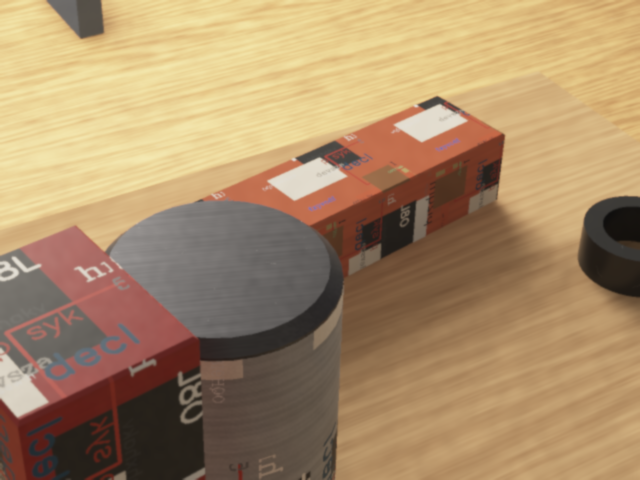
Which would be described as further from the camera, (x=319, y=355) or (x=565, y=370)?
(x=565, y=370)

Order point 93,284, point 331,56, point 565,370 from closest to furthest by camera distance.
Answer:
point 93,284
point 565,370
point 331,56

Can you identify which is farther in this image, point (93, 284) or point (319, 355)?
point (319, 355)

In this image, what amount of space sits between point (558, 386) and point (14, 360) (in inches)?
12.21

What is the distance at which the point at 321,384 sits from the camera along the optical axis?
15.21 inches

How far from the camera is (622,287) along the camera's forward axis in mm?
551

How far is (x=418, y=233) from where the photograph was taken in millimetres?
577

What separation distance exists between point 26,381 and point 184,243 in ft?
0.535

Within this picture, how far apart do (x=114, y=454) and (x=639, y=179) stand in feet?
1.413

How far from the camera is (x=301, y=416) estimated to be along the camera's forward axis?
15.15 inches

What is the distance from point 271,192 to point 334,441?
0.154 m

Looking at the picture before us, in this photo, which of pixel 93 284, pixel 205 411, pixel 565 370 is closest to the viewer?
pixel 93 284

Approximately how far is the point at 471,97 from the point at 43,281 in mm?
455

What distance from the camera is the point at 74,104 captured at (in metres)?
2.209

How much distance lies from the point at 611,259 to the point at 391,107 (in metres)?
1.694

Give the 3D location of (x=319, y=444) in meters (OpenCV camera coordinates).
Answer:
(0.000, 0.063, 0.401)

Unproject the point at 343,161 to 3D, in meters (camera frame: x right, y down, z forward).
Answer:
(0.010, -0.034, 0.563)

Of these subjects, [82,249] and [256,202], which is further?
[256,202]

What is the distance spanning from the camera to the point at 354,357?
51.7 cm

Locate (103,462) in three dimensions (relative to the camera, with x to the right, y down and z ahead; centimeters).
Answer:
(-4.0, 4.1, 24.3)

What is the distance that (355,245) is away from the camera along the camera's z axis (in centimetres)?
55.1

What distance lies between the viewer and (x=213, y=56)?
235.3 centimetres

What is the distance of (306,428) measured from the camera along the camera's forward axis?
1.279 feet
